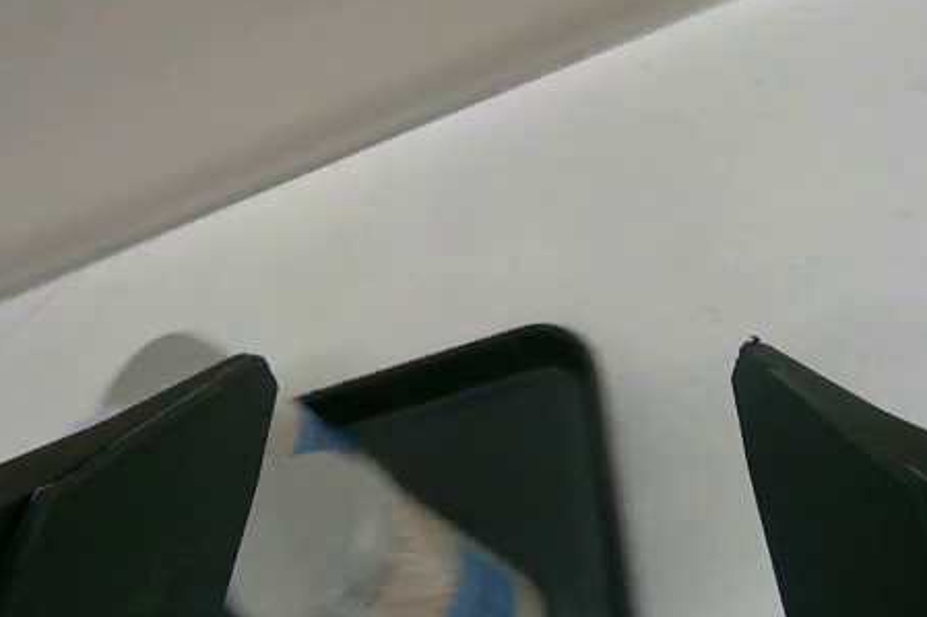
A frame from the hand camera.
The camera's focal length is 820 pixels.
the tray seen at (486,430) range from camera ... 17 in.
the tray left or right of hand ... Left.
